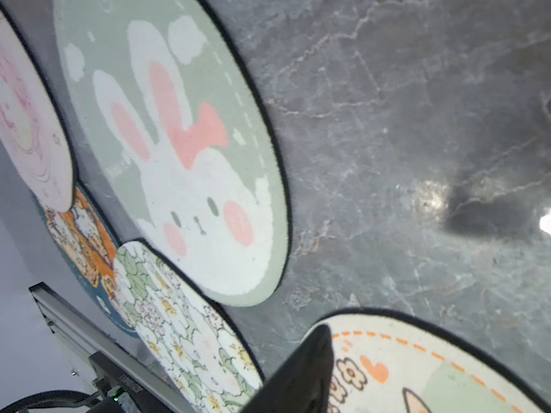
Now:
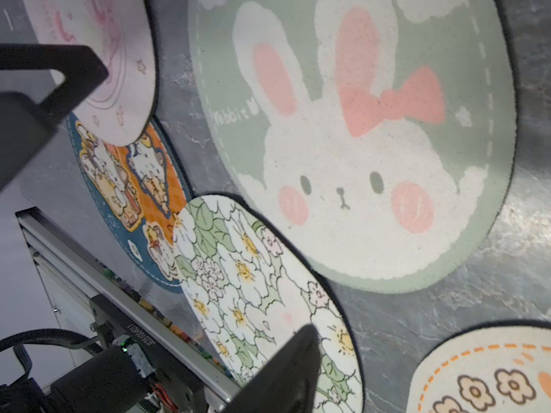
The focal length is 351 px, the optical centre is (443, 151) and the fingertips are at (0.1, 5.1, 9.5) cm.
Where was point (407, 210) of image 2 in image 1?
[236, 227]
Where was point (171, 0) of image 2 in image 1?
[58, 79]
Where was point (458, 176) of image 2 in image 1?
[253, 189]
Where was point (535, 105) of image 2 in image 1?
[278, 116]
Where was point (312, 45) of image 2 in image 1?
[140, 97]
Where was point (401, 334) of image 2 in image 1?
[277, 342]
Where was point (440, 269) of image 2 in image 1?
[273, 275]
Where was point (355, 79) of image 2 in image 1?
[172, 120]
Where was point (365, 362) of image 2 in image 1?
[265, 374]
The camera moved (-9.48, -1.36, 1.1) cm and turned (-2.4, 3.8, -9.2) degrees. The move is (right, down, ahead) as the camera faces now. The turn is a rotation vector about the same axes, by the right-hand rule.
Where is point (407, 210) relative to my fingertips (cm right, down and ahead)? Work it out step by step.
Match in image 1: (236, 227)
Lens distortion: small
Corrected for the turn = (236, 227) rotated by (2.4, -3.8, 9.2) degrees = (196, 178)
Shift in x = 196 - 407 = -211 px
Pixels from centre = 196 - 443 = -247 px
Depth = (focal length × move right - pixels from centre × move ahead) / shift = (351 × (-9.48) - (-247) × 1.1) / (-211) = (-3327.48 - (-271.7)) / (-211) = -3055.78 / (-211) = 14.5 cm
Right of the camera = (x - centre x) × depth / focal length = (407 - 443) × 14.5 / 351 = -1.5 cm
Down from the camera = (y - centre y) × depth / focal length = (210 - 151) × 14.5 / 351 = 2.4 cm
Offset = (right, down, depth) - fingertips = (-1.5, 2.4, 14.5) - (0.1, 5.1, 9.5) = (-1.6, -2.7, 5.0) cm
Between the fingers? no
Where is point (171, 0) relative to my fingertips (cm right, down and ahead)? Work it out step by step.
Match in image 1: (58, 79)
Lens distortion: small
Corrected for the turn = (58, 79) rotated by (2.4, -3.8, 9.2) degrees = (16, -12)
Shift in x = 16 - 171 = -155 px
Pixels from centre = 16 - 443 = -427 px
Depth = (focal length × move right - pixels from centre × move ahead) / shift = (351 × (-9.48) - (-427) × 1.1) / (-155) = (-3327.48 - (-469.7)) / (-155) = -2857.78 / (-155) = 18.4 cm
Right of the camera ≈ -14.3 cm
Down from the camera ≈ -7.4 cm
Offset = (right, down, depth) - fingertips = (-14.3, -7.4, 18.4) - (0.1, 5.1, 9.5) = (-14.4, -12.5, 8.9) cm
Between the fingers? no
